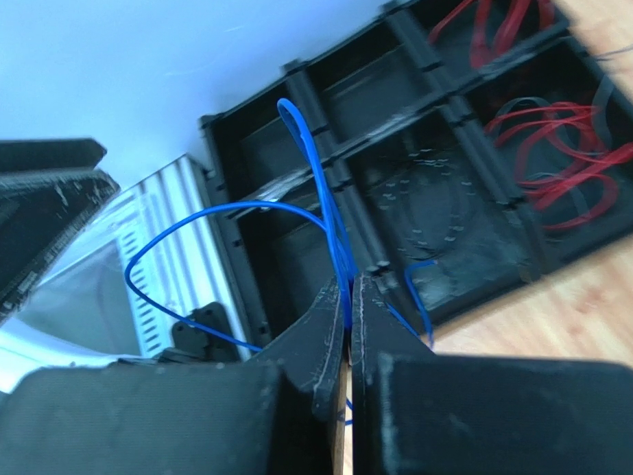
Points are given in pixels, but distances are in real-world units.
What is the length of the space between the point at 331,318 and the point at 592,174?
391mm

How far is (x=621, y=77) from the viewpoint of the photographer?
0.409m

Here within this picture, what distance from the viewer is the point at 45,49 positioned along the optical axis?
421 mm

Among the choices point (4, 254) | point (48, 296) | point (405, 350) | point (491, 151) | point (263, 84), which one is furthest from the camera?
point (48, 296)

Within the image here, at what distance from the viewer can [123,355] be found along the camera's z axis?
540mm

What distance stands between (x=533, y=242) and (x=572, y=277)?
7.5cm

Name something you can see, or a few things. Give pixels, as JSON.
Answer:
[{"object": "blue wire", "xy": [322, 183]}]

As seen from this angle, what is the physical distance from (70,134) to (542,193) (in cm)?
50.4

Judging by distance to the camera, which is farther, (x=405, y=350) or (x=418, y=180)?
(x=418, y=180)

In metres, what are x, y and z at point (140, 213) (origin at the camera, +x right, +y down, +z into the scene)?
(-0.230, -0.032, 0.600)

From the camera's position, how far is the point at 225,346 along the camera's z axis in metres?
0.486

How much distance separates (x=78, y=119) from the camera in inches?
19.59

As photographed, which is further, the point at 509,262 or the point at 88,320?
the point at 88,320

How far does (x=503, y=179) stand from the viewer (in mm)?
349

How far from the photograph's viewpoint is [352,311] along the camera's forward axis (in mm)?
105

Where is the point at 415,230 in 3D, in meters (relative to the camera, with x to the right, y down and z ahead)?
(0.102, -0.007, 0.445)

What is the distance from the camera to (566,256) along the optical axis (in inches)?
13.90

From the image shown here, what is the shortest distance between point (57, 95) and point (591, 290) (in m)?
0.546
